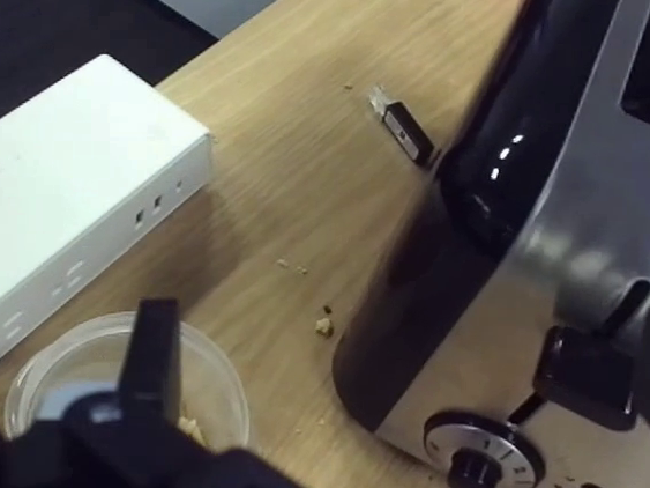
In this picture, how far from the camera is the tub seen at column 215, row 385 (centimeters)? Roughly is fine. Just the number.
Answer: 35
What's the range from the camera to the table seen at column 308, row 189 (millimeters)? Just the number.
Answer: 493
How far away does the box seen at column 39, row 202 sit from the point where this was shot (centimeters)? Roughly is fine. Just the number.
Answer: 38
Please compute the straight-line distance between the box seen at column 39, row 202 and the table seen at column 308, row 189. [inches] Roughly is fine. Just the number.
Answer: 7
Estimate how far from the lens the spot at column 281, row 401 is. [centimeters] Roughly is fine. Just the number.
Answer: 41
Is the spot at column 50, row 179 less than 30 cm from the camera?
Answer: No.
